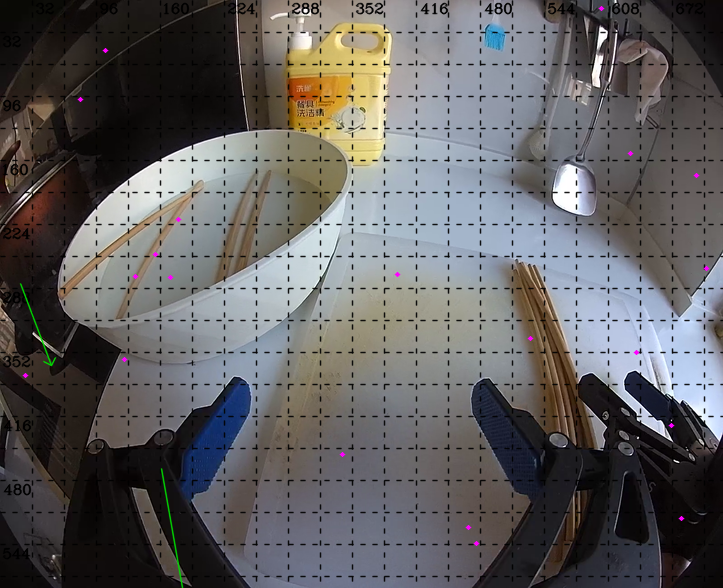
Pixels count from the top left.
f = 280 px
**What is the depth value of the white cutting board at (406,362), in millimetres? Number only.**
173

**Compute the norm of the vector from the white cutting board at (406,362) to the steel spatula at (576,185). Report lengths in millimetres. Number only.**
404

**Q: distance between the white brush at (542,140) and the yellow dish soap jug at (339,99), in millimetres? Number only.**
330

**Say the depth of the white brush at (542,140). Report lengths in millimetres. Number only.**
327

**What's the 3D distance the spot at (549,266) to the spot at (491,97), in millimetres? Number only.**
288

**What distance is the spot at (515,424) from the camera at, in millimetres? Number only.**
74

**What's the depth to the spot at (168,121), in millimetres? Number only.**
306

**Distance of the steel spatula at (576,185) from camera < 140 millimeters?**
No

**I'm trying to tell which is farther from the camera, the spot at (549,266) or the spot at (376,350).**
spot at (549,266)

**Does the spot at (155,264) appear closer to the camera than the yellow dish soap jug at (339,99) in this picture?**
Yes

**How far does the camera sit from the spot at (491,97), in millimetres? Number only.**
311

